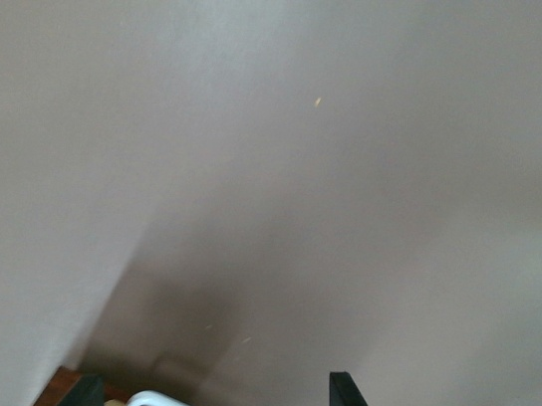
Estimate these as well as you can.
Is the handle at pixel (153, 400) less than 0.4 metres away from the gripper tips or not? Answer yes or no.
=> yes
